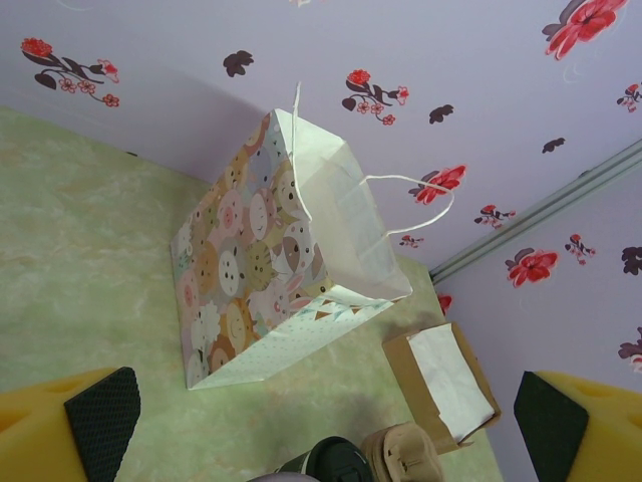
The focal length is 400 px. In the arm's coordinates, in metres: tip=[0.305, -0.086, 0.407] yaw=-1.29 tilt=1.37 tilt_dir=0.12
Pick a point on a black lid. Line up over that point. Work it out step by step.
Black lid: at (337, 461)
Spot straight below the gripper: below the picture
Gap right in the picture ≈ 0.229 m
Gap up in the picture ≈ 0.085 m
Picture right, in the arm's axes = (cos(yaw), sin(yaw)) = (cos(-1.29), sin(-1.29)) = (0.277, -0.961)
Picture up, in the arm's axes = (-sin(yaw), cos(yaw)) = (0.961, 0.277)
Move = gap right × picture right + gap up × picture up = 0.229 × (0.277, -0.961) + 0.085 × (0.961, 0.277) = (0.145, -0.197) m
Goal = tip + move = (0.305, -0.086) + (0.145, -0.197) = (0.450, -0.283) m
Distance to move = √(0.145² + (-0.197)²) = 0.245 m
Already lined up (within 0.02 m)? 0.245 ≥ 0.02, so no
